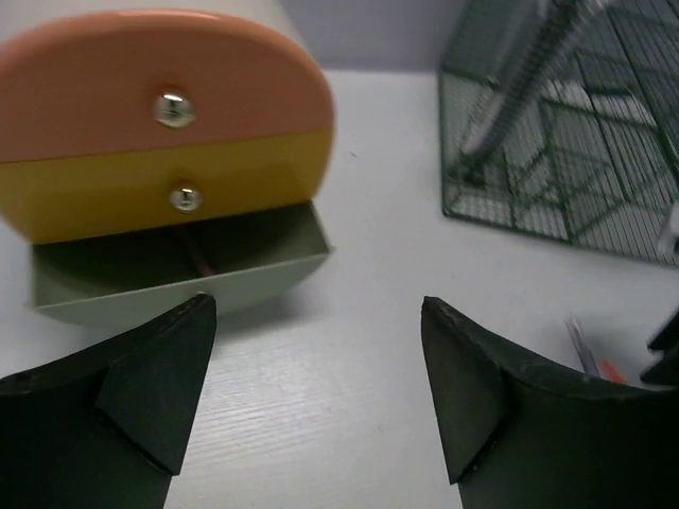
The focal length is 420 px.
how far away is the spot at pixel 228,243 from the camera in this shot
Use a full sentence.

The spot at pixel 228,243 is at a depth of 0.371 meters.

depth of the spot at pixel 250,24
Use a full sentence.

Along the camera's viewing axis, the spot at pixel 250,24 is 0.218 meters out.

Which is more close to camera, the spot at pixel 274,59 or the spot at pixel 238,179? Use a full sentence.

Comparing the spot at pixel 274,59 with the spot at pixel 238,179, the nearer to the camera is the spot at pixel 274,59.

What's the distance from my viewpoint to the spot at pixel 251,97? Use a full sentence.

The distance from the camera to the spot at pixel 251,97 is 0.248 meters.

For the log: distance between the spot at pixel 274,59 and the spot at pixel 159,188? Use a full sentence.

The straight-line distance between the spot at pixel 274,59 and the spot at pixel 159,188 is 0.115 meters.

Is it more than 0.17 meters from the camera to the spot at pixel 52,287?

Yes

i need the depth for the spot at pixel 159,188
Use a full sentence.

The distance between the camera and the spot at pixel 159,188 comes out to 0.279 meters.

